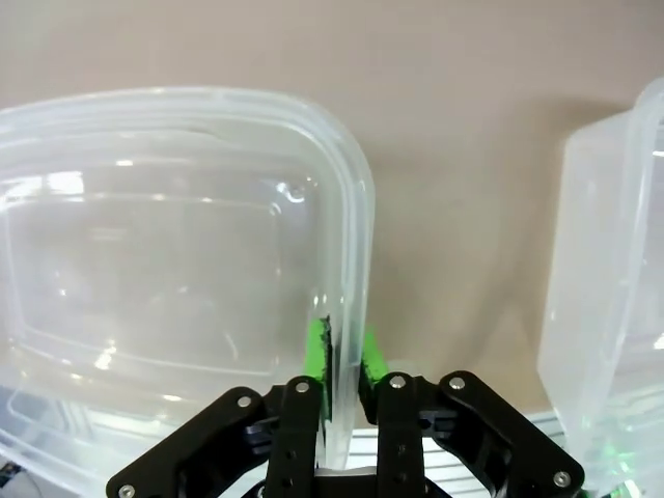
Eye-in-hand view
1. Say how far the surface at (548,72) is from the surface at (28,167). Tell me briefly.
As the crow flies, the surface at (548,72) to the surface at (28,167) is 34.6 cm.
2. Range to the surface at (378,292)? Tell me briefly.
The camera sees the surface at (378,292) at a depth of 21.5 cm.
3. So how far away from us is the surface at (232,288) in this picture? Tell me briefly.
From the viewpoint of this photo, the surface at (232,288) is 21.4 cm away.
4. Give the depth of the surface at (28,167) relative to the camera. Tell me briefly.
From where the picture was taken, the surface at (28,167) is about 20.0 cm away.
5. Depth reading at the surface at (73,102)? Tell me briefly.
The z-distance from the camera to the surface at (73,102) is 19.4 cm.
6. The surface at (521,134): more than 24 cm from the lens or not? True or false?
false
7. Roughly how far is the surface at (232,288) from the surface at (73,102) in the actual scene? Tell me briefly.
The estimated distance from the surface at (73,102) to the surface at (232,288) is 16.8 cm.
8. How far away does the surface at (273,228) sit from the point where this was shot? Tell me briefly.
The surface at (273,228) has a depth from the camera of 20.0 cm.
